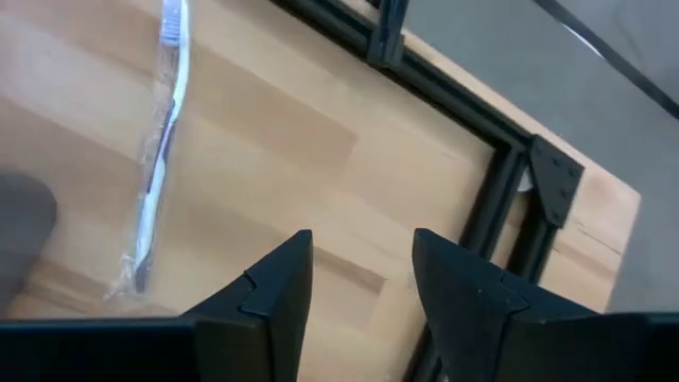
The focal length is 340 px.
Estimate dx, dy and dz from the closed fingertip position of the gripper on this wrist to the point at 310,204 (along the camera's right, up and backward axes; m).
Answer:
(-0.030, 0.007, -0.140)

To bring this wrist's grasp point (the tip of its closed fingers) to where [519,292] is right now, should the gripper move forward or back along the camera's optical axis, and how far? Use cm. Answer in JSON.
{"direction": "back", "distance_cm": 4.4}

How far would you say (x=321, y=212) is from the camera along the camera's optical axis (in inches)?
9.90

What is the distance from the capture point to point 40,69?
20.2cm

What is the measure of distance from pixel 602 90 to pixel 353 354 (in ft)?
5.964

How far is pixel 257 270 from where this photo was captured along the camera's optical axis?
0.078m

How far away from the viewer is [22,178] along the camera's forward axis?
19.8 centimetres

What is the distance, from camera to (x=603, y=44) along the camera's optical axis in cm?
154.2

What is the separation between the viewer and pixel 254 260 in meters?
0.237

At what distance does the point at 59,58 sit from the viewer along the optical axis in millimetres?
205

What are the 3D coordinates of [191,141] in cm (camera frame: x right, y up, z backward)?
(-9.5, 3.0, -22.6)

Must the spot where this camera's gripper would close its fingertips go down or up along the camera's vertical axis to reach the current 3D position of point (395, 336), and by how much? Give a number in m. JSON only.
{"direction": "down", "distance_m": 0.096}

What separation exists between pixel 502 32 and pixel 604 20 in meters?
0.589

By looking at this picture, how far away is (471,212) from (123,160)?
0.259 meters

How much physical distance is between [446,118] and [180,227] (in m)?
0.216

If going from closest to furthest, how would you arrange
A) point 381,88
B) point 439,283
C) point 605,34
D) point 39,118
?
point 439,283 < point 39,118 < point 381,88 < point 605,34

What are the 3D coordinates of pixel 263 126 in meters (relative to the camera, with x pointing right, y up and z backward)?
(-0.051, 0.042, -0.240)

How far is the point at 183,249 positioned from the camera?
0.732 feet

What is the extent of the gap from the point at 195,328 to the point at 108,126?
0.222 meters

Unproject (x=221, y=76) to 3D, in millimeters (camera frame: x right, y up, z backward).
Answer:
(-78, 75, -232)

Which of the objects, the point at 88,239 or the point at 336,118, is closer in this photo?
the point at 88,239

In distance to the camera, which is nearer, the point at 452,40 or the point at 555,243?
the point at 555,243

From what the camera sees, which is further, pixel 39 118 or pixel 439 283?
pixel 39 118

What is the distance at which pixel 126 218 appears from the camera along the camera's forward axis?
8.40 inches

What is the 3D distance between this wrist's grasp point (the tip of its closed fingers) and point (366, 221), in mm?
153

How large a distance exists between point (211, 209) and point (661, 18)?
233.2 cm

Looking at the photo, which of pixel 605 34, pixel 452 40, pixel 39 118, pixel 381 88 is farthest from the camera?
pixel 605 34
